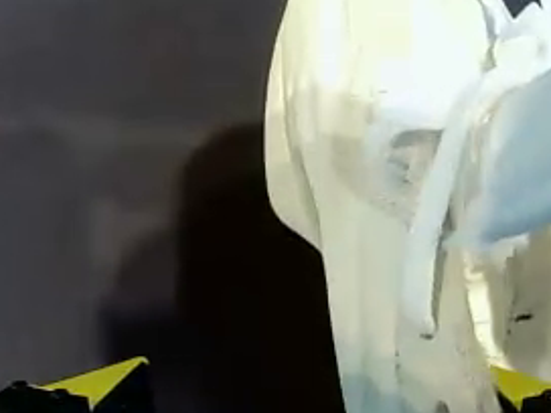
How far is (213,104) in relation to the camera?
0.173 meters

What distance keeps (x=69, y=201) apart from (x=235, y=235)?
7.4 cm

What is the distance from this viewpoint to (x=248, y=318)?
16.4 centimetres

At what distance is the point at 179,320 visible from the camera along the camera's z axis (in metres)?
0.163

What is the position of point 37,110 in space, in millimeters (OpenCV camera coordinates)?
(-111, -44, 173)

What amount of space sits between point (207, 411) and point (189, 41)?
157mm

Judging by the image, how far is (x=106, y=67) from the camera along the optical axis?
175mm

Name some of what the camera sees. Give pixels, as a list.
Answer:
- shoe (406,215)

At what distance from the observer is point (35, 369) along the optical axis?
0.526 feet

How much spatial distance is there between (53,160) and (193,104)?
2.66 inches

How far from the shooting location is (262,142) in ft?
0.561

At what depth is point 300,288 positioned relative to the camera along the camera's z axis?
0.165 metres

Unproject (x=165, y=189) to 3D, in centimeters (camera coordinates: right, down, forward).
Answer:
(-4.5, -0.7, 16.9)

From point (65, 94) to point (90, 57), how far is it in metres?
0.020

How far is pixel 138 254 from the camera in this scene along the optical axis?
16.6 centimetres
